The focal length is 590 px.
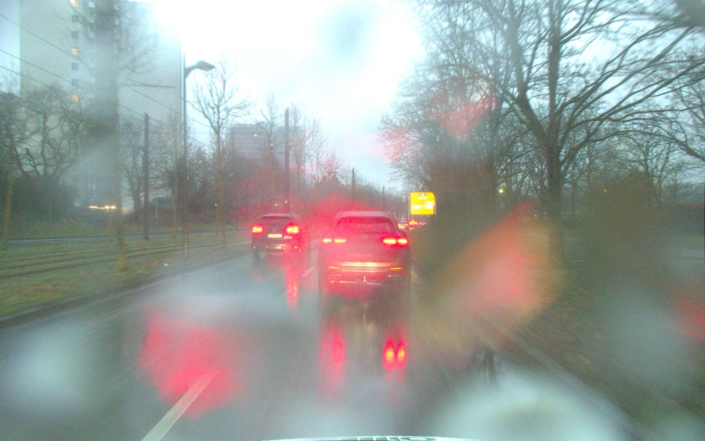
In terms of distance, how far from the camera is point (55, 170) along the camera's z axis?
55.0 metres

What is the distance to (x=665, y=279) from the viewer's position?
12804 mm

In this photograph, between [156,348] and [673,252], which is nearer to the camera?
[156,348]

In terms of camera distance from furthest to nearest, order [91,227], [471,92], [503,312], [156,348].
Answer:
[91,227] → [471,92] → [503,312] → [156,348]

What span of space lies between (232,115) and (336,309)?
53.0 feet

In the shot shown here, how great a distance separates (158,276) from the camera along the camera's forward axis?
46.0ft

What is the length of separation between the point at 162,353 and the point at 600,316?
5.85 metres

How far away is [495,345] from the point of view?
289 inches

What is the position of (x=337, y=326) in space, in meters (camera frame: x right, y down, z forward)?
(-0.37, 1.88, 10.73)

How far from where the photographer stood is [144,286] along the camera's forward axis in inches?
501

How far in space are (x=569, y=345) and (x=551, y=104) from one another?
39.2ft

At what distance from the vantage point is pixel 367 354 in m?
10.7

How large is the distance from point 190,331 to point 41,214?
48939mm

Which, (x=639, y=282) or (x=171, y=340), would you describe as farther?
(x=639, y=282)

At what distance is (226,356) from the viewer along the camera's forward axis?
22.0ft

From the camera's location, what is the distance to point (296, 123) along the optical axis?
1748 inches

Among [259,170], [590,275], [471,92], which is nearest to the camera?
[590,275]

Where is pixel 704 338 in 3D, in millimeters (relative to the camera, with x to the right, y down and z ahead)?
(3882, 1295, 6644)

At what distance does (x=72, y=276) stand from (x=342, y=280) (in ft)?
23.3

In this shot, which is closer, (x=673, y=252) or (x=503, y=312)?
(x=503, y=312)

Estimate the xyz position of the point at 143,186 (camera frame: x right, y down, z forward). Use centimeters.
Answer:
(-2370, -322, 6545)

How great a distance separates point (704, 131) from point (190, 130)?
37.3 m

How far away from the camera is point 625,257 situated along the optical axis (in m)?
19.8
